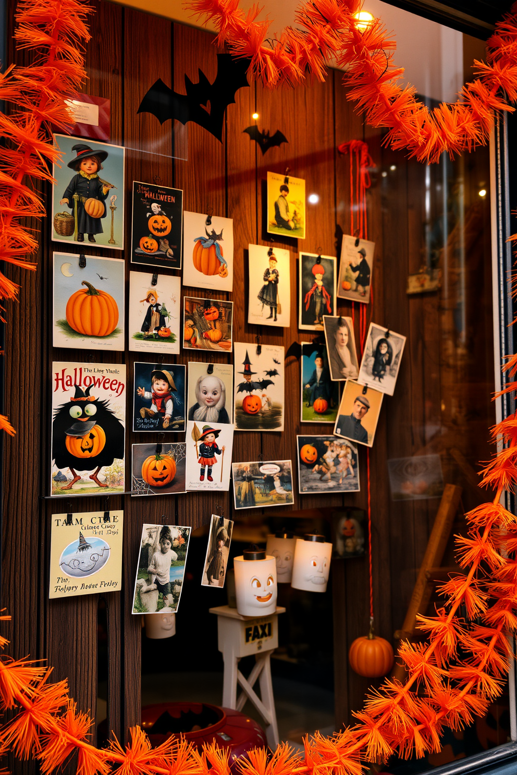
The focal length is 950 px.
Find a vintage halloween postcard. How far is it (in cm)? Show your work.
Position in the image: (87, 428)
Opposite edges: (86, 493), (89, 363)
Size in pixels = √((89 - 86)² + (493 - 363)²) = 130 px
Real size ≈ 18.0 cm
Distance = focal length · real size / size in pixels = 950 · 18.0 / 130 = 131.5 cm
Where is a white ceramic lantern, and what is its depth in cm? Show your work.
Position in the image: (255, 583)
Opposite edges: (254, 546), (257, 615)
Size in pixels = √((257 - 254)² + (615 - 546)²) = 69 px
Real size ≈ 10.9 cm
Distance = focal length · real size / size in pixels = 950 · 10.9 / 69 = 150.1 cm
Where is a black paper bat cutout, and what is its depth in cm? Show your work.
Position in the image: (199, 96)
Opposite edges: (138, 112), (246, 78)
Size in pixels = √((246 - 138)² + (112 - 78)²) = 113 px
Real size ≈ 17.2 cm
Distance = focal length · real size / size in pixels = 950 · 17.2 / 113 = 144.6 cm
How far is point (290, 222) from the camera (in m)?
1.557
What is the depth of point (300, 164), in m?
1.584
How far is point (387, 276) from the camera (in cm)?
172.6
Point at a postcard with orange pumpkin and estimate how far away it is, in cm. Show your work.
Position in the image: (88, 302)
Opposite edges: (83, 255), (93, 349)
Size in pixels = √((93 - 83)² + (349 - 255)²) = 95 px
Real size ≈ 13.1 cm
Distance = focal length · real size / size in pixels = 950 · 13.1 / 95 = 131.0 cm
